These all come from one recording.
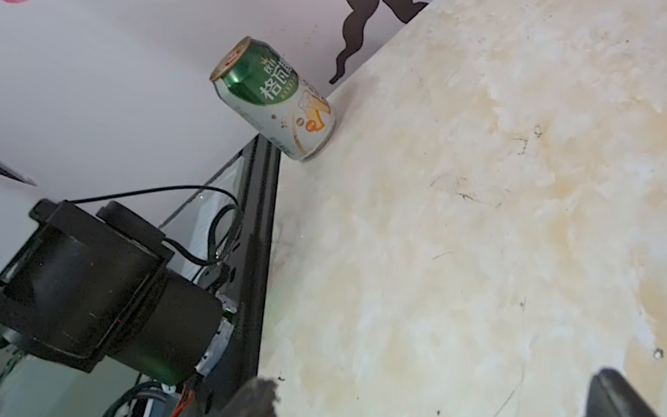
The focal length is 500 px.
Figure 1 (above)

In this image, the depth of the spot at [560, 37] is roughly 31.7 cm.
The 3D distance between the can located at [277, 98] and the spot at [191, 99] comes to 22.6 cm.
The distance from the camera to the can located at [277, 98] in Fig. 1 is 47.4 cm.
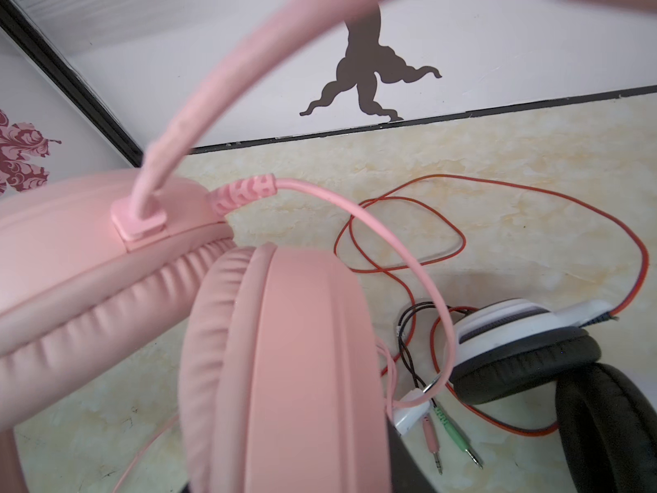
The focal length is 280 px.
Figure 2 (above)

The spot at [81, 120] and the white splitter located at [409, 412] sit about 79.3 cm from each other.
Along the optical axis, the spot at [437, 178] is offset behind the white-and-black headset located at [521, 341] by 21.3 cm.
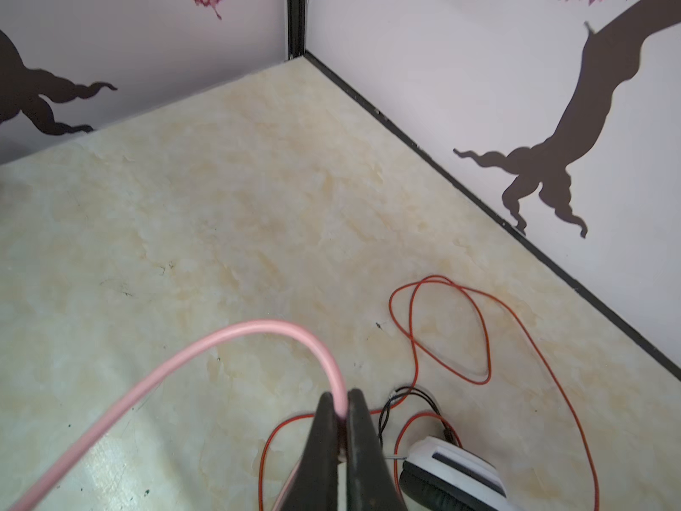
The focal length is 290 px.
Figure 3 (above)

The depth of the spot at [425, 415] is 35.3 cm.
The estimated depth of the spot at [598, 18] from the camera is 32.7 cm.
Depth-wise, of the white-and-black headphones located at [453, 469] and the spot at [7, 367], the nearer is the white-and-black headphones located at [453, 469].
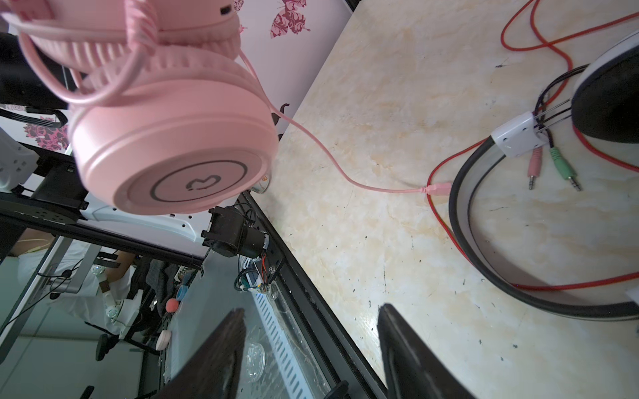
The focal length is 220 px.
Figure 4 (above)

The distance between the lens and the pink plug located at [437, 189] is 30.3 cm.
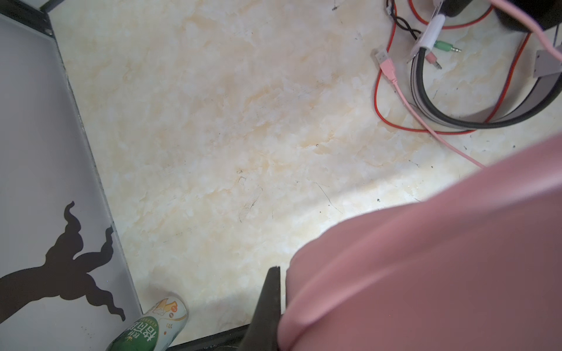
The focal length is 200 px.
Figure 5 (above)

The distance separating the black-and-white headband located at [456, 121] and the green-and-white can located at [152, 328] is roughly 51.8 cm.
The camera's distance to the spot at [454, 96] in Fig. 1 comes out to 38.1 cm.
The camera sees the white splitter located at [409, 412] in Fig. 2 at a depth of 22.9 cm.
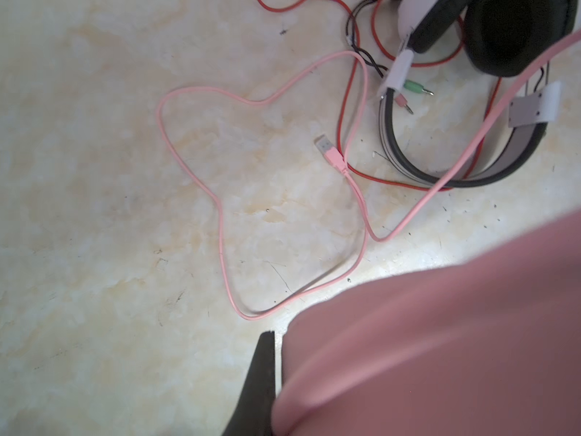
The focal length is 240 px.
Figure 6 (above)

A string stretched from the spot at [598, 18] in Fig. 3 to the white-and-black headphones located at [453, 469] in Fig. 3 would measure 48.8 cm.
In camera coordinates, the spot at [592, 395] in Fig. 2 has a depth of 19.1 cm.
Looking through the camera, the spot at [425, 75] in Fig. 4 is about 40.3 cm away.
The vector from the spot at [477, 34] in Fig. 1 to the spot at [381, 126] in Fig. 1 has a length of 11.5 cm.
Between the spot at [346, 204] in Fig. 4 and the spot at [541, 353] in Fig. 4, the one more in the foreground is the spot at [541, 353] in Fig. 4.
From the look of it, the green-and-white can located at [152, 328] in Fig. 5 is 30.3 cm from the camera.
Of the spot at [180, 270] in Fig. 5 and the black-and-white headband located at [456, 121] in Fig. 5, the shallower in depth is the black-and-white headband located at [456, 121] in Fig. 5.
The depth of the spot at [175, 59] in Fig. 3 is 54.5 cm.
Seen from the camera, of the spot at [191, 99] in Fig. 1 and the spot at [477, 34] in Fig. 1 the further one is the spot at [191, 99] in Fig. 1.
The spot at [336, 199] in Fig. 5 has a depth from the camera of 32.0 cm.
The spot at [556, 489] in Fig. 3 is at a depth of 34.3 cm.
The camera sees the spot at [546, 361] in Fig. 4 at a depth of 18.4 cm.
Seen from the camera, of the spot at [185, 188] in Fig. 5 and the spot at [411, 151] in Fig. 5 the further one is the spot at [185, 188] in Fig. 5.
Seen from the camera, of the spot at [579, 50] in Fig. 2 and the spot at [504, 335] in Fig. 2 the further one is the spot at [579, 50] in Fig. 2.
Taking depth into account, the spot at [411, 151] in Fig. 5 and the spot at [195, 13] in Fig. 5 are 43.5 cm apart.
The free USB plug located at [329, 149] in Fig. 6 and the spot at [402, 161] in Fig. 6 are 8.2 cm apart.
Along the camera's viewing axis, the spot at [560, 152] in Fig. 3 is 42.9 cm out.
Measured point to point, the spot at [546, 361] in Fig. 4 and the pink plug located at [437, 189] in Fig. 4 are 17.9 cm apart.
